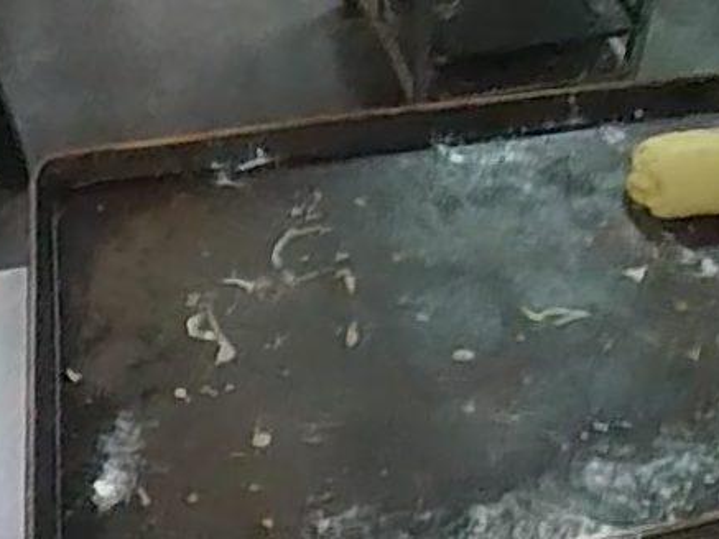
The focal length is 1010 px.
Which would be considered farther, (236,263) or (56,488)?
(236,263)

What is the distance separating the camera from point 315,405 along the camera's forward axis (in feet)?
2.20

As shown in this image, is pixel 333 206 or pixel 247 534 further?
pixel 333 206

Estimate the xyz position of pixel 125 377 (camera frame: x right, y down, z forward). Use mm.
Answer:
(-155, 72, 679)

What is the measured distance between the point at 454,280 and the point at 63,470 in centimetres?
30.1

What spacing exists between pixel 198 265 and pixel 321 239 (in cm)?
9.5

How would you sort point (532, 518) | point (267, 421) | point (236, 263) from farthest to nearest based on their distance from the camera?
point (236, 263)
point (267, 421)
point (532, 518)

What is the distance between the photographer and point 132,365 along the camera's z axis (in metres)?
0.69

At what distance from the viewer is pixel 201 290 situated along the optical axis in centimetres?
74.3

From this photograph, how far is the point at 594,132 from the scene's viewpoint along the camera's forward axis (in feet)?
2.81

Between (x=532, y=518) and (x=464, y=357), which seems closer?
(x=532, y=518)

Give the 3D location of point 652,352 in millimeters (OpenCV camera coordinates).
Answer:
(204, 58, 695)

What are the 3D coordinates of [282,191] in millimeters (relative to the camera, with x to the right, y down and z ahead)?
(-62, -63, 817)

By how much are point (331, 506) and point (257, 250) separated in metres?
0.23

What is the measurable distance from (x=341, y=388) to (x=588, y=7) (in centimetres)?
159.7

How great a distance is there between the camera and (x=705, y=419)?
25.58 inches

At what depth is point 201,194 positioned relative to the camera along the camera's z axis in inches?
32.30

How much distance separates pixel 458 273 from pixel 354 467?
183 mm

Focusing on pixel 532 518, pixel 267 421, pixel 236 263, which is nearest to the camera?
pixel 532 518

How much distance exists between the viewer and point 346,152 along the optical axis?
855 millimetres

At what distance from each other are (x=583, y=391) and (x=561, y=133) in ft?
0.90

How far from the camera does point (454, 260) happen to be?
0.76m

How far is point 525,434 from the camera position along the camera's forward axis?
2.112 feet
